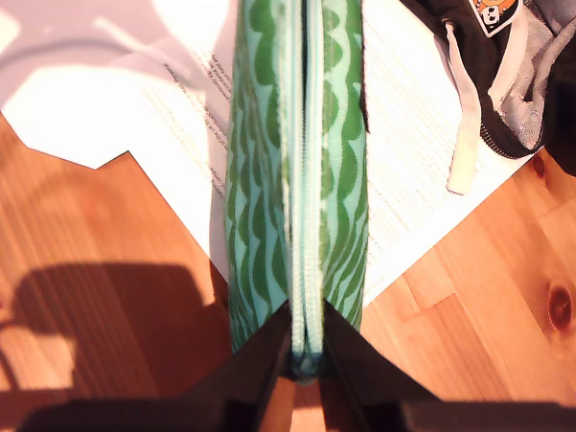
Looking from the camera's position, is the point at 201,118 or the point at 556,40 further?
the point at 556,40

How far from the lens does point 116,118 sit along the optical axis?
25.7cm

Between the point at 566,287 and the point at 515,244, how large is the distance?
0.049m

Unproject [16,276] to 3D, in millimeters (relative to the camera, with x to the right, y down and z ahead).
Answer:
(-135, 30, 221)

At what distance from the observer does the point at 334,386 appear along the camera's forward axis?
3.72 inches

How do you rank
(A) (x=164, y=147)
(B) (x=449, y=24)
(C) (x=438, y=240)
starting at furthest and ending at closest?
(B) (x=449, y=24)
(C) (x=438, y=240)
(A) (x=164, y=147)

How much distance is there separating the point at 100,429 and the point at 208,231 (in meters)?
0.200

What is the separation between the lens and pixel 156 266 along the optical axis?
239mm

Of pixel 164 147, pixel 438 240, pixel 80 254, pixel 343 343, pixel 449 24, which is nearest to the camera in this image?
pixel 343 343

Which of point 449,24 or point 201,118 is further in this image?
point 449,24

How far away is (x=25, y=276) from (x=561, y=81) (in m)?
0.356

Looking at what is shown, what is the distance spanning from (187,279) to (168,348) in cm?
3.7

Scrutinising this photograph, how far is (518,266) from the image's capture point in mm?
297

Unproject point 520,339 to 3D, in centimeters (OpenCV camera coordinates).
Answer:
(15.3, 8.1, 28.2)

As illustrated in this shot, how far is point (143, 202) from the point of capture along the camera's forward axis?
9.72 inches

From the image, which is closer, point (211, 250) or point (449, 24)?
point (211, 250)

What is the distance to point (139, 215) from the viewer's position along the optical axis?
245 mm

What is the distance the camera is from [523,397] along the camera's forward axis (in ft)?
0.887

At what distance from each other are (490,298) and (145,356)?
8.53 inches

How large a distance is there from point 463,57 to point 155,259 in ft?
0.862

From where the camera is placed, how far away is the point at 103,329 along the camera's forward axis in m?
0.223

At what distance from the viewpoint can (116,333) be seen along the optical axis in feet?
0.736

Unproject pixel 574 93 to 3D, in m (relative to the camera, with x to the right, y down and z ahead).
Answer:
(0.197, -0.084, 0.295)
